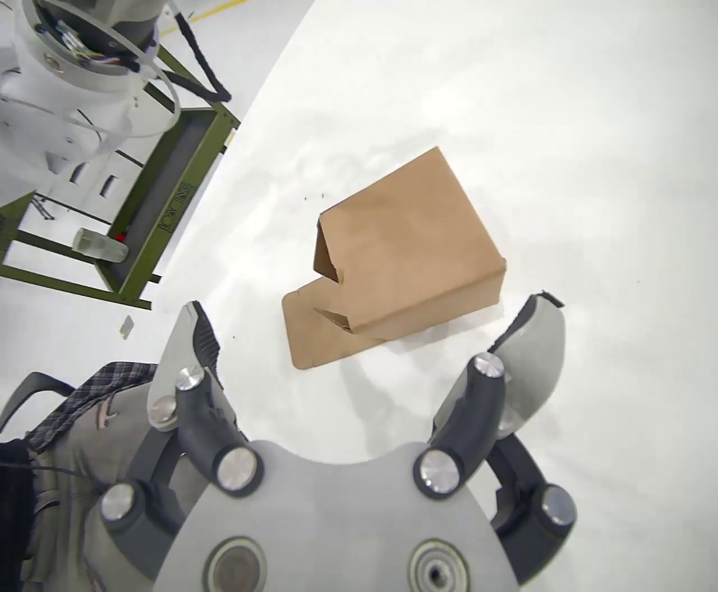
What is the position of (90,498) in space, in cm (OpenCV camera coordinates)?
(-41.1, 33.8, 39.8)

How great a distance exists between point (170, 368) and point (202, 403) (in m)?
0.024

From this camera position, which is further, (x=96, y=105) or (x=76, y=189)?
(x=76, y=189)

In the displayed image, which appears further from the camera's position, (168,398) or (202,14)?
(202,14)

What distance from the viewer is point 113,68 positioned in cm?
14.4

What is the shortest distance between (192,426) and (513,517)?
8.8cm

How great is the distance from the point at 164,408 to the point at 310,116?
35.9 centimetres

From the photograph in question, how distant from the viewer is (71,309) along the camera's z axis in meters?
2.070

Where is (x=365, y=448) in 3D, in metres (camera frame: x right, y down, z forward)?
(0.016, 0.125, 0.209)

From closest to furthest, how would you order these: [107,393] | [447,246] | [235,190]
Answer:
[447,246]
[235,190]
[107,393]

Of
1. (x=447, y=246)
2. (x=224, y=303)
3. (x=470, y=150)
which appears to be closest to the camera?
(x=447, y=246)

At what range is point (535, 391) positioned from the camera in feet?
0.232

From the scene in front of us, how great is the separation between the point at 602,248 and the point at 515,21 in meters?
0.235

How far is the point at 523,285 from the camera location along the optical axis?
0.181 metres

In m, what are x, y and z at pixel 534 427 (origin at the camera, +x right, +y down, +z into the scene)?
(0.119, 0.087, 0.160)

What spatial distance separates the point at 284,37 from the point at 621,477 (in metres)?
2.591

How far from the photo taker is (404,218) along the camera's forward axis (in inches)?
5.79

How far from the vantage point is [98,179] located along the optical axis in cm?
115.7

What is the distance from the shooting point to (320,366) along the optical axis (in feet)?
0.804

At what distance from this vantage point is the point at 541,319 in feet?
0.254

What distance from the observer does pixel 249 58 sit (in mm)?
1958

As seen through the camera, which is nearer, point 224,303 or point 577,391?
point 577,391

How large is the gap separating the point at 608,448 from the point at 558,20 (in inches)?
13.38
